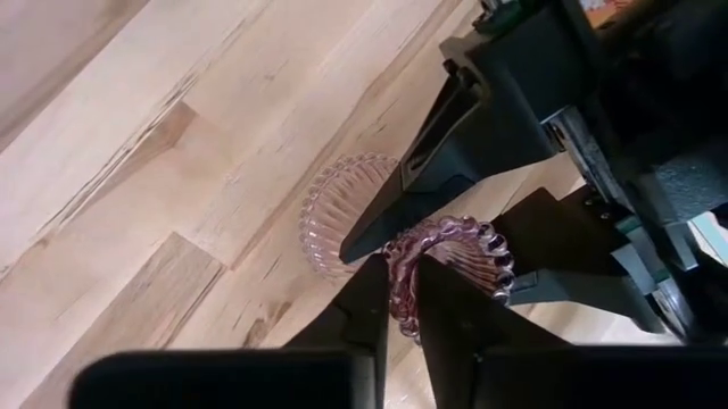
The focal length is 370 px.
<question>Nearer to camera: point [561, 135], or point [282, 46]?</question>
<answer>point [561, 135]</answer>
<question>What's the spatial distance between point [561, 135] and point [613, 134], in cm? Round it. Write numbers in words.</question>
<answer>two centimetres</answer>
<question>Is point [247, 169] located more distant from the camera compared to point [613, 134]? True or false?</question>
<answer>true</answer>
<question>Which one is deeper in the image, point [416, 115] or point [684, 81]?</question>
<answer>point [416, 115]</answer>
